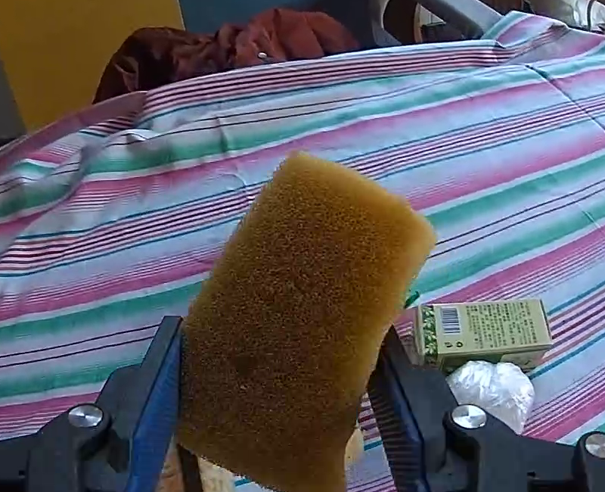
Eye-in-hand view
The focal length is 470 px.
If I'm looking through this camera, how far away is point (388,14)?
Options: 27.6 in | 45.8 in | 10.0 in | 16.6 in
45.8 in
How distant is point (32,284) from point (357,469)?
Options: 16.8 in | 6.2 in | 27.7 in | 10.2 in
10.2 in
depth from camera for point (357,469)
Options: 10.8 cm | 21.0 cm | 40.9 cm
21.0 cm
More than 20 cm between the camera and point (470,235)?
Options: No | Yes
Yes
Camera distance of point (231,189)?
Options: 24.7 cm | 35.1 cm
35.1 cm
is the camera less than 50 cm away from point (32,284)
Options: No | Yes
Yes
